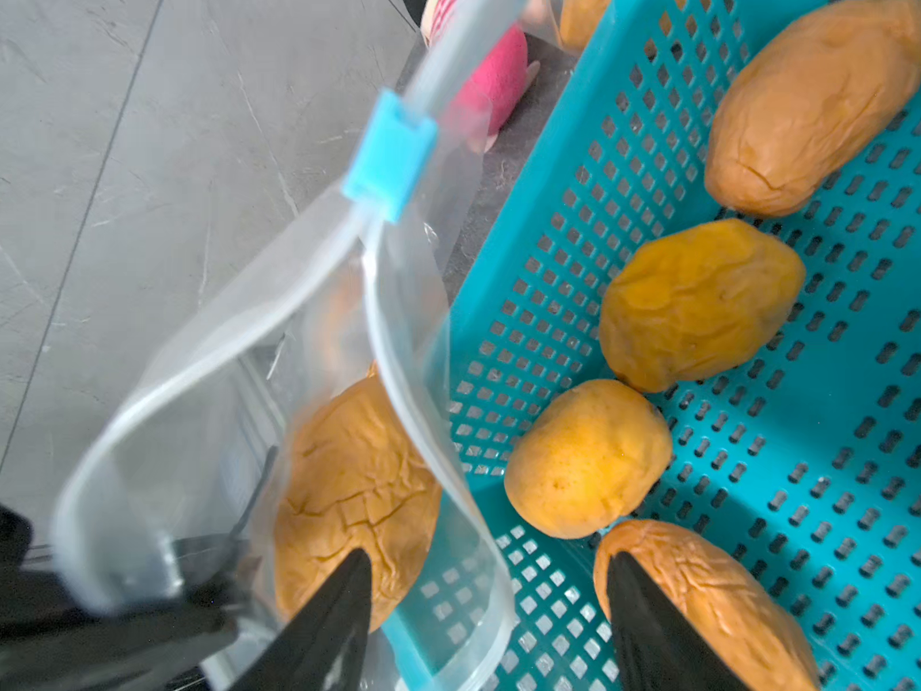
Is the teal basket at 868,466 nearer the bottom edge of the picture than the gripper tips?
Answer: No.
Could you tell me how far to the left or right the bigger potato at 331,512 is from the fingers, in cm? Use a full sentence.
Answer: Laterally, the bigger potato at 331,512 lies away from the gripper tips by 4.3 centimeters left.
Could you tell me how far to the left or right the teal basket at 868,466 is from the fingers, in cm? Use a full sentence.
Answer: Laterally, the teal basket at 868,466 lies away from the gripper tips by 16.1 centimeters right.
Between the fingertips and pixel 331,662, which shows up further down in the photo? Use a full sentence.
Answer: Pixel 331,662 is further down in the photo.
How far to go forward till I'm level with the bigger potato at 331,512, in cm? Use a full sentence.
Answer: Only counting the approach direction, the bigger potato at 331,512 is forward of the fingertip plane by 1.0 centimeters.
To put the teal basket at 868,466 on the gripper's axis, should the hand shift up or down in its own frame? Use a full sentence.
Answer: In the end effector's frame, the vertical direction toward the teal basket at 868,466 is down.
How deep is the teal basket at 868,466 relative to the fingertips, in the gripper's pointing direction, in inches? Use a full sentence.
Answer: Measured along the approach axis, the fingertips are short of the teal basket at 868,466 by 2.6 inches.
